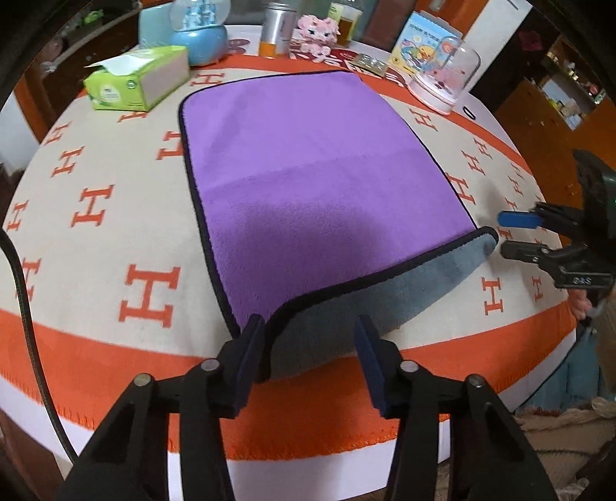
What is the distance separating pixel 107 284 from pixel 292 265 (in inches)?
5.90

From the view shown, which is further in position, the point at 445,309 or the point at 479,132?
the point at 479,132

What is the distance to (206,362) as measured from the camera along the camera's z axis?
0.076 metres

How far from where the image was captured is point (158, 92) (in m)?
0.193

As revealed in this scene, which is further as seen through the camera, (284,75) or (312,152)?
(284,75)

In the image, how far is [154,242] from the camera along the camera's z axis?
0.156 meters

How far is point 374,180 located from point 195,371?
218 mm

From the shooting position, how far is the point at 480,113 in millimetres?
473

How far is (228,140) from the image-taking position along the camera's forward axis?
0.196m

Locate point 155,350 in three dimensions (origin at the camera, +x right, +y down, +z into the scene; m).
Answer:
(-0.104, 0.062, 0.131)

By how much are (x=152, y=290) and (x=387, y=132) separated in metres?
0.303

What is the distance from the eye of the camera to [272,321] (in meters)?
0.134

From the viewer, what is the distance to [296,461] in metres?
0.124

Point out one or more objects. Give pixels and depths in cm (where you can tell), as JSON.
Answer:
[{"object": "towel", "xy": [308, 174], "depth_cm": 20.2}, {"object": "tablecloth", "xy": [96, 216]}]

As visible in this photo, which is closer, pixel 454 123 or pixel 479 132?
pixel 454 123

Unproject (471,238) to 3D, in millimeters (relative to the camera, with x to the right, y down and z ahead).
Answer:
(167, -23, 199)

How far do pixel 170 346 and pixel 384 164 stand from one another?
0.849 ft

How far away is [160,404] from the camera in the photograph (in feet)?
0.200
